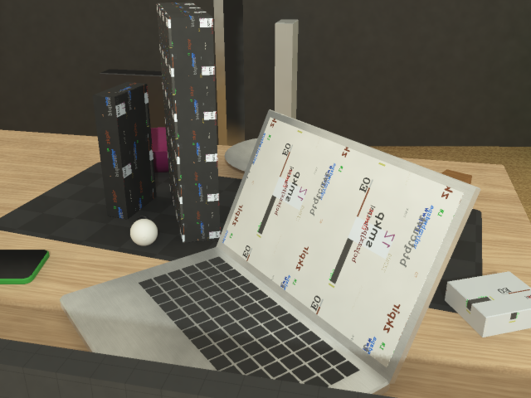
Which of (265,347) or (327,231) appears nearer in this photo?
(265,347)

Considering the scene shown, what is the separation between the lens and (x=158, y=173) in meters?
1.05

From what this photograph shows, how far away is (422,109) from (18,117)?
8.191ft

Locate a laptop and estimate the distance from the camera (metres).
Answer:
(295, 269), 0.647 metres

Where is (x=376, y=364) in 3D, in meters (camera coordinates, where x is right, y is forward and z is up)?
(0.105, 0.543, -0.157)

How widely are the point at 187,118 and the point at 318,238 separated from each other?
0.780 feet

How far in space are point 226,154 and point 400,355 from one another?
630 mm

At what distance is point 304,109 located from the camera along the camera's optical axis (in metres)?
3.52

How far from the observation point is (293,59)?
3.25m

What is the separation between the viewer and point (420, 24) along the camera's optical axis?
331.0 centimetres

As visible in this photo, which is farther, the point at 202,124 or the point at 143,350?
the point at 202,124

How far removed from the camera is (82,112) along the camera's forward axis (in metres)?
3.53

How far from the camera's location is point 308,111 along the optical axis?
3.52 meters

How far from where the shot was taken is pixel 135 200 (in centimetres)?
88.4

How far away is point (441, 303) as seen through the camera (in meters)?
0.67

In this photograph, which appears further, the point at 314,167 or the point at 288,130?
the point at 288,130

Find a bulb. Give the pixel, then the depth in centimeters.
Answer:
(143, 231), 77.2 centimeters

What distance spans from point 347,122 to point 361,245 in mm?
3038

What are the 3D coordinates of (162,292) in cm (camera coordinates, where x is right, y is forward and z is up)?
(-12.0, 66.4, -10.8)
